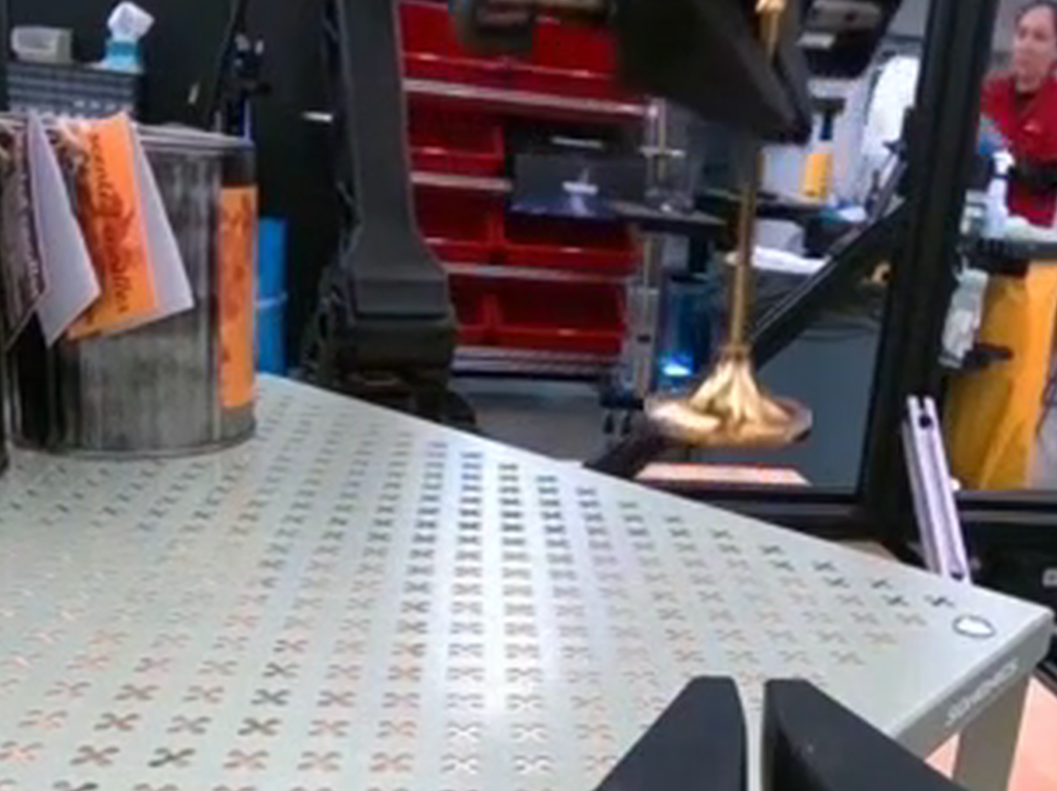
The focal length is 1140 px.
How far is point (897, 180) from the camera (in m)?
0.772
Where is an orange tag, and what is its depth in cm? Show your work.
Location: (110, 211)
Edge pixels: (112, 117), (112, 330)
Size in the image = 330 - 117 = 213 px
True size ≈ 5.5 cm
Depth = focal length × true size / size in the image = 1140 × 5.5 / 213 = 29.4 cm
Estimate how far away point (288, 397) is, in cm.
41.5
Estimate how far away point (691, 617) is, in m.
0.257
